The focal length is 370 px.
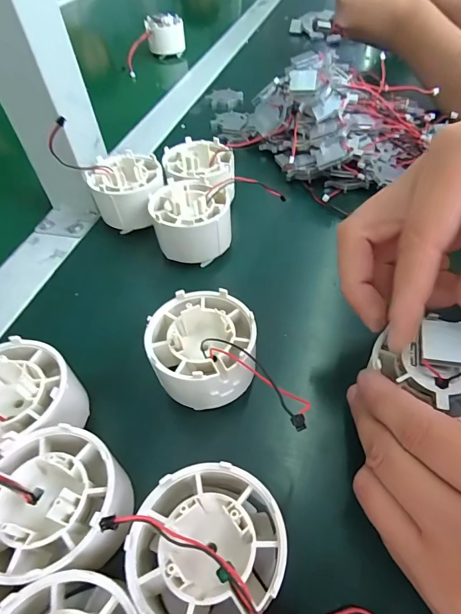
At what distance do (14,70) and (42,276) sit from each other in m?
0.122

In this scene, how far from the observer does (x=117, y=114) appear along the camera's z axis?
1844 millimetres

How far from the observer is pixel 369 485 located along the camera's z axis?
13.0 cm

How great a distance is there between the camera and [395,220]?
0.157 metres

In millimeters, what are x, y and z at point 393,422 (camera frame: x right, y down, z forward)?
(59, 42, 130)

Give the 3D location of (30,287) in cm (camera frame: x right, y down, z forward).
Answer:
(-13.2, -1.2, 25.8)

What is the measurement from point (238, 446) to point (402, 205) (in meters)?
0.148

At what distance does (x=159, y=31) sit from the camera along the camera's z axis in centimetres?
55.3

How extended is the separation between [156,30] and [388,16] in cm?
32.0

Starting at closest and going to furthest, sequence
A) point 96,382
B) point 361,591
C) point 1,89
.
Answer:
point 361,591 < point 96,382 < point 1,89

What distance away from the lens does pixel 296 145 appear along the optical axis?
320mm

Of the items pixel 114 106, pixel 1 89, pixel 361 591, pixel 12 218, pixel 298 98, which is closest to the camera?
pixel 361 591

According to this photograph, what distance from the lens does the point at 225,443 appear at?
205 mm

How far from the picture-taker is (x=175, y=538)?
0.112 metres

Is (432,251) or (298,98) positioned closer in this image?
(432,251)

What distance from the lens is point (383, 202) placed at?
162 millimetres

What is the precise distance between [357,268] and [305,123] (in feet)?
0.700

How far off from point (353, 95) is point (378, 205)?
186mm

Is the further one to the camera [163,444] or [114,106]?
[114,106]

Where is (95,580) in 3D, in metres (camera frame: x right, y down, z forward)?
(-0.042, 0.086, 0.115)

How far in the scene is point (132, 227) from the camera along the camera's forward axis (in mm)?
280

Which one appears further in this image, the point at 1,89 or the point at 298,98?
the point at 298,98

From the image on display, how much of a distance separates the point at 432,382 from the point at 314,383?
116 millimetres
